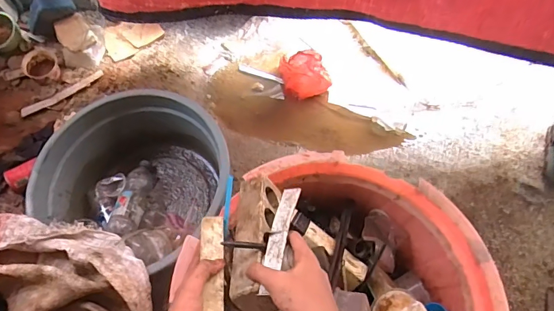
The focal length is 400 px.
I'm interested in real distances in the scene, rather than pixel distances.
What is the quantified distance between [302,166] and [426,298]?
0.36 metres

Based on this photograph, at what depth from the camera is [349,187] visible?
0.85 metres

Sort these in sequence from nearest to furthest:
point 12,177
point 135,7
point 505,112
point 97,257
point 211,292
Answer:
1. point 211,292
2. point 97,257
3. point 12,177
4. point 135,7
5. point 505,112

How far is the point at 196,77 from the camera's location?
4.462 ft

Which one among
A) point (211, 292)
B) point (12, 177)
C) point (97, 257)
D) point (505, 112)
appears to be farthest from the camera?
point (505, 112)

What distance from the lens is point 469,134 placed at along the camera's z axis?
1.30m

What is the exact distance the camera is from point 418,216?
2.648ft

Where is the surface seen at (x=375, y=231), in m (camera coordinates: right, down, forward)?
(0.207, 0.159, 0.854)

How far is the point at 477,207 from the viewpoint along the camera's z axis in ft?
3.65

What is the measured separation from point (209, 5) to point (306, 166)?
0.72 metres

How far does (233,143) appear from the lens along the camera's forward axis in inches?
46.91

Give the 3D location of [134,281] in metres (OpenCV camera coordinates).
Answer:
(-0.260, 0.229, 0.726)

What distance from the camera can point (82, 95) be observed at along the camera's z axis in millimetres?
1300

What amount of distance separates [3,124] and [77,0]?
19.85 inches

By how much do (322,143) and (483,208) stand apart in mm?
480

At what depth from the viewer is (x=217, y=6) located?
1.28 metres

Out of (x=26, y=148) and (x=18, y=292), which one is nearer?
(x=18, y=292)

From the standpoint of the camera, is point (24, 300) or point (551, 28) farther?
point (551, 28)

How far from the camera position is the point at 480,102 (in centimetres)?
139.8

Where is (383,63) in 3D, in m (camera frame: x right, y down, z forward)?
(0.407, -0.352, 1.550)

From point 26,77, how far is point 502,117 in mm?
1589

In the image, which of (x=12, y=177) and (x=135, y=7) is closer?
(x=12, y=177)

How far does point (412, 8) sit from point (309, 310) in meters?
1.07
